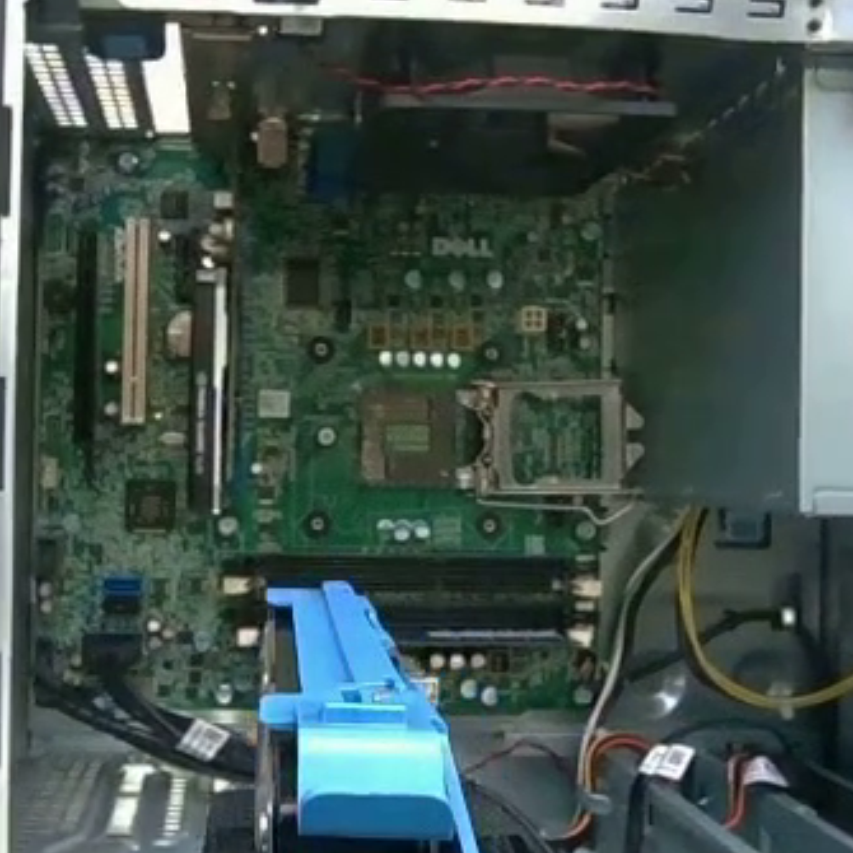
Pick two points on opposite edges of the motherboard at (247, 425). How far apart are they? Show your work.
Physical size ≈ 24.3 cm
Edge pixels: (39, 423), (617, 429)
Apparent size = √((617 - 39)² + (429 - 423)²) = 578 px
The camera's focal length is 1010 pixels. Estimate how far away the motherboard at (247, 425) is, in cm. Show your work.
Distance from the camera = focal length · physical size / apparent size = 1010 · 24.3 / 578 = 42.5 cm
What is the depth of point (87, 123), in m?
0.415
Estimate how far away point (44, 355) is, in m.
0.429
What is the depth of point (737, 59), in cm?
30.4
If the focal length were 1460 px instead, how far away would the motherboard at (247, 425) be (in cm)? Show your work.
Distance from the camera = focal length · physical size / apparent size = 1460 · 24.3 / 578 = 61.4 cm
